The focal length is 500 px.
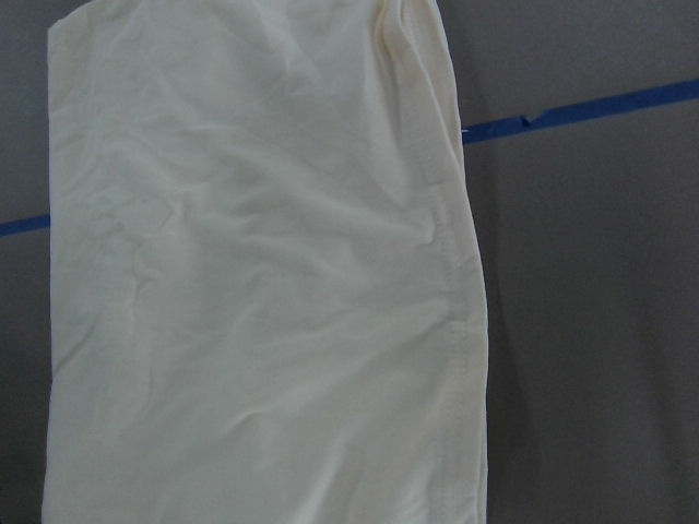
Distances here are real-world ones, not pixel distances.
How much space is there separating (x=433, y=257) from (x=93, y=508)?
262 mm

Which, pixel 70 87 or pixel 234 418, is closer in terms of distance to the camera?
pixel 234 418

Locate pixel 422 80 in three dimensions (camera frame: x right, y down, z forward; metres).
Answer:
(0.041, -0.104, 0.290)

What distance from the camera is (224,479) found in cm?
29.4

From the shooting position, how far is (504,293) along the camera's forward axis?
268 mm

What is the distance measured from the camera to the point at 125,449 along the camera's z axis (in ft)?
1.031

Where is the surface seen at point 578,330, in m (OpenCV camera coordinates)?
(0.114, 0.035, 0.254)

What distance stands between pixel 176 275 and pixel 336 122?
5.60 inches

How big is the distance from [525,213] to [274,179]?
0.495 feet

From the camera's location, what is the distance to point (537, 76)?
276 millimetres

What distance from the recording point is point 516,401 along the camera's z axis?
0.853 feet

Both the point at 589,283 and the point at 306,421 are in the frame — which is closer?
the point at 589,283

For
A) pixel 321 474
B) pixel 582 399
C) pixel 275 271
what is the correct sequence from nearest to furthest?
pixel 582 399 → pixel 321 474 → pixel 275 271

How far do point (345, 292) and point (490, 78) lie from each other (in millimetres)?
146

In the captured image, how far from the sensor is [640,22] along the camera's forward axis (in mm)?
262

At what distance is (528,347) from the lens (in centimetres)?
26.1

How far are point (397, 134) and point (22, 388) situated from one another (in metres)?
0.328

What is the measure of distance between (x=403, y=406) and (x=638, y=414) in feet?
0.371

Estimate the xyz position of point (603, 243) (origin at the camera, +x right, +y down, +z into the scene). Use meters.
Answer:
(0.128, -0.008, 0.256)

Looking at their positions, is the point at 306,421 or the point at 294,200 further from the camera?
the point at 294,200

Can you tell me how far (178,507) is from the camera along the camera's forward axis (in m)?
0.301

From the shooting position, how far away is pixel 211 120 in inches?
13.08

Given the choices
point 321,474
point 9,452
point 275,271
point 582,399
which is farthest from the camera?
point 9,452
